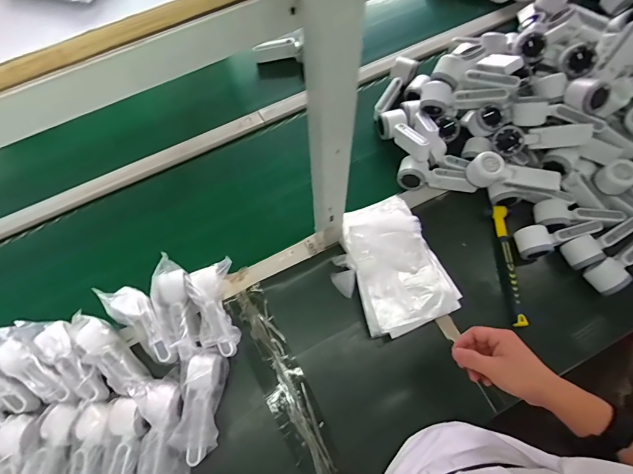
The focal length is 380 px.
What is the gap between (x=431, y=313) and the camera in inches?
26.33

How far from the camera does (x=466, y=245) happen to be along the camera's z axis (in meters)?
0.769

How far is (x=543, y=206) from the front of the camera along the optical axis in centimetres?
76.2

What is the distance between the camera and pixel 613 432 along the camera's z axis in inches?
17.03

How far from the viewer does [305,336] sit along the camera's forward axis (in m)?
0.695

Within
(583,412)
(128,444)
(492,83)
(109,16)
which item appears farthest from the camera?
(492,83)

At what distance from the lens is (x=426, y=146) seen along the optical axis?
2.479ft

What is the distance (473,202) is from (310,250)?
35.1cm

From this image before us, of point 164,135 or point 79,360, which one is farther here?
point 164,135

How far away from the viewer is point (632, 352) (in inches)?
33.06

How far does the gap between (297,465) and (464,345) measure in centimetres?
35.1

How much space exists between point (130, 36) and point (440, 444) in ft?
1.986

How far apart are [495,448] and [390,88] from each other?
2.361ft

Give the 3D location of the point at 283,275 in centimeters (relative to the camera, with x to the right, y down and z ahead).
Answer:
(-6.8, 7.7, 76.9)

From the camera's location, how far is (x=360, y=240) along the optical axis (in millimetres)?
693

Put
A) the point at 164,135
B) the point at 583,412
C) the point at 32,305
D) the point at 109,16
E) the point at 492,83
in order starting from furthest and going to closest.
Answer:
the point at 164,135 > the point at 32,305 > the point at 492,83 > the point at 583,412 > the point at 109,16

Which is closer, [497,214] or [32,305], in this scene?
[497,214]

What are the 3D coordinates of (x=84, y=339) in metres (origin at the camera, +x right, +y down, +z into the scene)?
(-0.397, 0.176, 0.649)

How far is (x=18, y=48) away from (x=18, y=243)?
0.830m

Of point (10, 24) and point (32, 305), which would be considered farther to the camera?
point (32, 305)

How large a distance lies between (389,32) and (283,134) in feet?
2.589

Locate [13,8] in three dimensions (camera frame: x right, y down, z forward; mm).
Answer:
(-216, -163, 270)

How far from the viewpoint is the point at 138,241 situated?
3.330 ft
